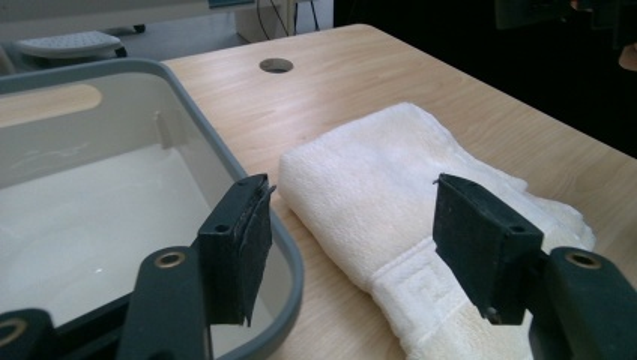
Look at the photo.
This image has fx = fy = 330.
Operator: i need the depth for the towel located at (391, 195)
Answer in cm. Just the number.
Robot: 22.5
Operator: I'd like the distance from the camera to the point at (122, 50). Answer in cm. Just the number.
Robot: 161.7
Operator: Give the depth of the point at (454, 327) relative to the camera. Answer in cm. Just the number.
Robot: 18.2
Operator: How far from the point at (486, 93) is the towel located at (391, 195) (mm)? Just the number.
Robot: 327
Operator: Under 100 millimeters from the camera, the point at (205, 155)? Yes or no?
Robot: No
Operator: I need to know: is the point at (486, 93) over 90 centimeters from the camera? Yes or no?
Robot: No
